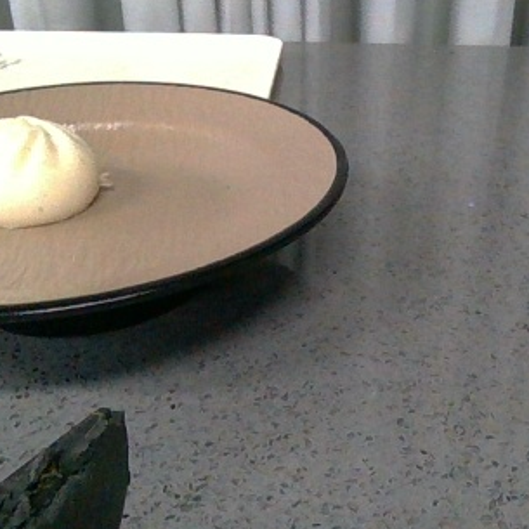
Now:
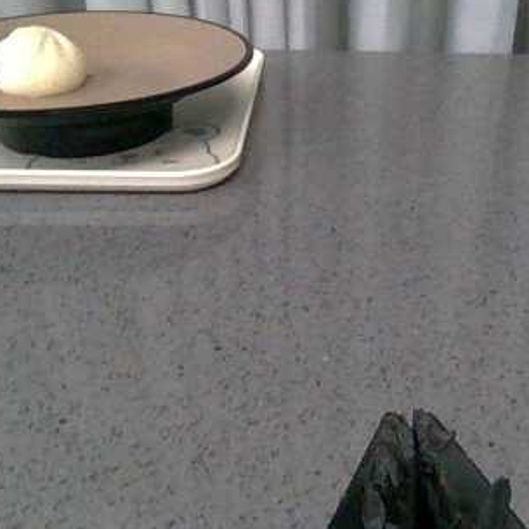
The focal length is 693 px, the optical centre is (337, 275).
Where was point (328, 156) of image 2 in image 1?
[342, 120]
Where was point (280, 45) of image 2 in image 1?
[297, 36]
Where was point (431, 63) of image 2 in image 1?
[435, 52]
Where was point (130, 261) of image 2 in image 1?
hidden
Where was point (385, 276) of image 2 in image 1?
[392, 203]
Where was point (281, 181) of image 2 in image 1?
hidden
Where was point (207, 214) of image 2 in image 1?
hidden
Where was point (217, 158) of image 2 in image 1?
hidden
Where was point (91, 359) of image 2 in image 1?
hidden
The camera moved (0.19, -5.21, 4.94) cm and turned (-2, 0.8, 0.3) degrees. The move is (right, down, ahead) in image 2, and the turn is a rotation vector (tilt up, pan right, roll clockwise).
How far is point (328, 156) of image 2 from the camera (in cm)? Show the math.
Same point in image 1: (342, 120)
Lens distortion: small
With the camera's turn undone = (342, 120) rotated by (2, -0.8, -0.3) degrees = (331, 94)
Shift in y = 94 - 156 = -62 px
Pixels from centre = 94 - 275 = -181 px
Depth = (focal length × move down - pixels from centre × move ahead) / shift = (693 × (-5.21) - (-181) × 4.94) / (-62) = (-3610.53 - (-894.14)) / (-62) = -2716.39 / (-62) = 43.8 cm
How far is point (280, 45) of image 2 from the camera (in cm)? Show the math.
Same point in image 1: (297, 36)
Lens distortion: small
With the camera's turn undone = (297, 36) rotated by (2, -0.8, -0.3) degrees = (285, 9)
Shift in y = 9 - 45 = -36 px
Pixels from centre = 9 - 275 = -266 px
Depth = (focal length × move down - pixels from centre × move ahead) / shift = (693 × (-5.21) - (-266) × 4.94) / (-36) = (-3610.53 - (-1314.04)) / (-36) = -2296.49 / (-36) = 63.8 cm
